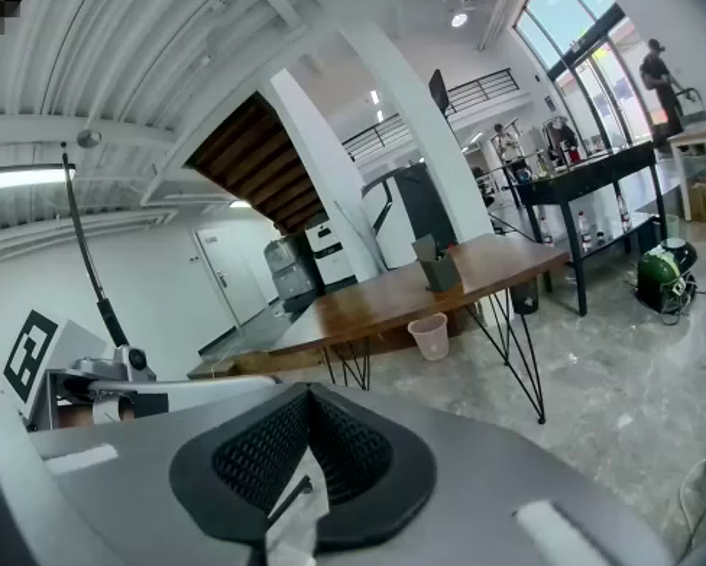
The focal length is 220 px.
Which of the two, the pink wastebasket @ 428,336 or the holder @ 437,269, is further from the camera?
the pink wastebasket
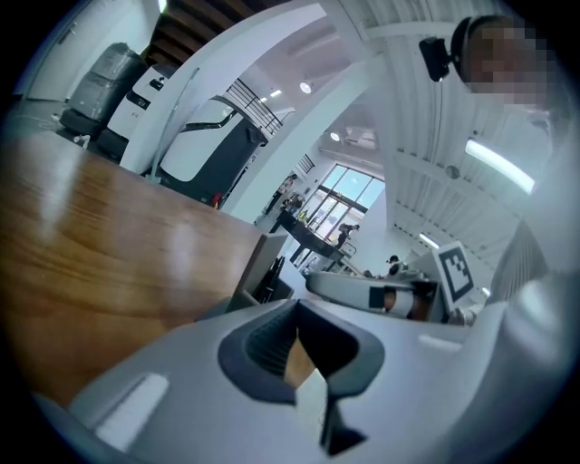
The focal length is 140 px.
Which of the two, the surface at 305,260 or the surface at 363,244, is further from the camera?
the surface at 363,244
